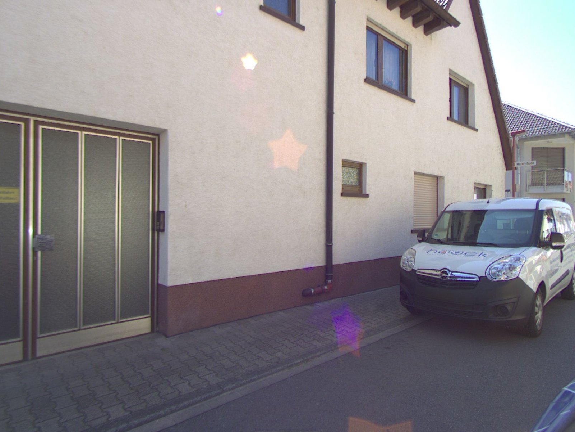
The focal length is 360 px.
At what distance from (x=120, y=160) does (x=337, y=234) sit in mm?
3791

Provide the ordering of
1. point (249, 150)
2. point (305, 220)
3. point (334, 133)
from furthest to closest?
point (334, 133)
point (305, 220)
point (249, 150)

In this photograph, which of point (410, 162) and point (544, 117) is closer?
point (410, 162)

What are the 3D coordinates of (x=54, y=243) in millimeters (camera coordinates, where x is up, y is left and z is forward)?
(-282, 2453, 3763)

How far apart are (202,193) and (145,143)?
90 cm

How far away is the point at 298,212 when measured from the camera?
5.83m

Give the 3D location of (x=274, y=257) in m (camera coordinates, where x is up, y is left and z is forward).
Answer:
(-0.61, 0.20, 5.52)

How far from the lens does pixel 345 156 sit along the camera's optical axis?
661 centimetres

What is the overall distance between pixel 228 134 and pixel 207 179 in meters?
0.70

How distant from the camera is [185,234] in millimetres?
4531

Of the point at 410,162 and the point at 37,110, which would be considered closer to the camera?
the point at 37,110

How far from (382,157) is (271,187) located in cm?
301

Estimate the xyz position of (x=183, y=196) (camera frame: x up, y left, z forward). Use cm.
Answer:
(24, 132, 451)

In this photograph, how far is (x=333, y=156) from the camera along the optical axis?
6.24m

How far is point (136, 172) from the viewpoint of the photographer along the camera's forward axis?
4.37m

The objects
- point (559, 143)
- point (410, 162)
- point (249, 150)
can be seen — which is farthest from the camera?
point (559, 143)

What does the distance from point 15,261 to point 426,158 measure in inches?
320

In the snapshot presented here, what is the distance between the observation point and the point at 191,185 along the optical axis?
15.0ft

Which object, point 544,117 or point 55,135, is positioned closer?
point 55,135

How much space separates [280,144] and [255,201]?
3.28 feet

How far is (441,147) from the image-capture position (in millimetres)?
9146

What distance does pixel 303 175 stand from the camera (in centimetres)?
593

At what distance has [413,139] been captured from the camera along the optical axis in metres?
8.19
